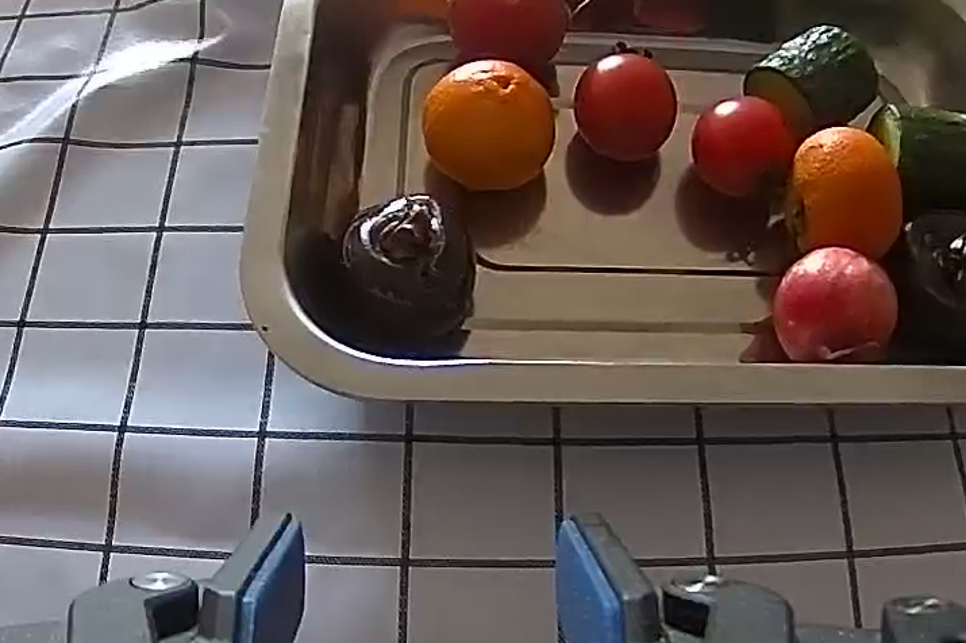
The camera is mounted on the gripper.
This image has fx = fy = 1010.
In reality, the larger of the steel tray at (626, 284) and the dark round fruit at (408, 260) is the steel tray.
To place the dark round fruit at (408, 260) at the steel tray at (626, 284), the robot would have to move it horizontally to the right in the image.
